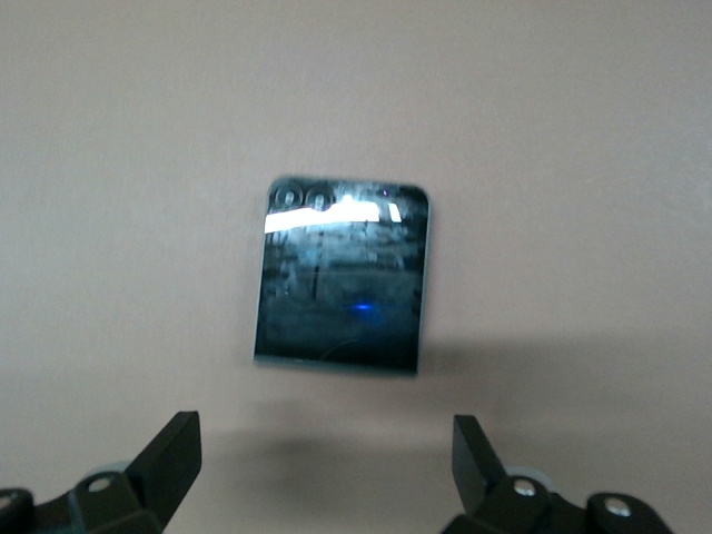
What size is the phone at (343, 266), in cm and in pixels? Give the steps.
Physical span: about 8.5 cm
Edge pixels: (335, 367), (350, 180)
Apparent span = sqrt((350 - 335)^2 + (367 - 180)^2) = 188 px
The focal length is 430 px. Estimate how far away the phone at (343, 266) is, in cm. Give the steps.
Distance = focal length * physical span / apparent span = 430 * 8.5 / 188 = 19.4 cm
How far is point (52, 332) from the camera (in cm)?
20.8
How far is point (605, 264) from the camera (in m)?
0.198
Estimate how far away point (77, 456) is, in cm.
20.5
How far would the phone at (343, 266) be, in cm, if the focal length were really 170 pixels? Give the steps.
Distance = focal length * physical span / apparent span = 170 * 8.5 / 188 = 7.7 cm
